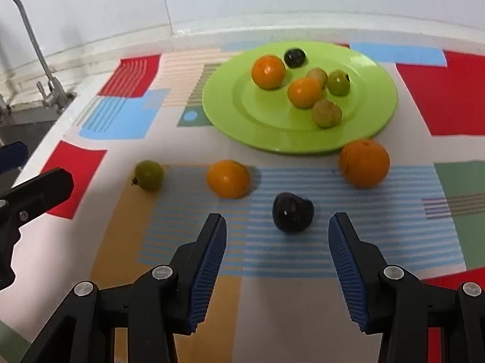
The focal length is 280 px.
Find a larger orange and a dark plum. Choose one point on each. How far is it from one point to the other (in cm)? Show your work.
Larger orange: at (363, 163), depth ≈ 20.4 cm
Dark plum: at (292, 211), depth ≈ 18.5 cm
Gap across the image ≈ 6.4 cm
Depth gap = 20.4 − 18.5 = 1.9 cm
Distance = √(gap across the image² + depth gap²) = √(6.4² + 1.9²) = 6.7 cm
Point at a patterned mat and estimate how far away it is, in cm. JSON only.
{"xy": [475, 105], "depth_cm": 29.4}
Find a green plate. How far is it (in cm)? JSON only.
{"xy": [368, 110], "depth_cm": 27.5}
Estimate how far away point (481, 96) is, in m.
0.308
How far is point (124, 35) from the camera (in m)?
0.400
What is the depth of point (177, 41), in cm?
39.6
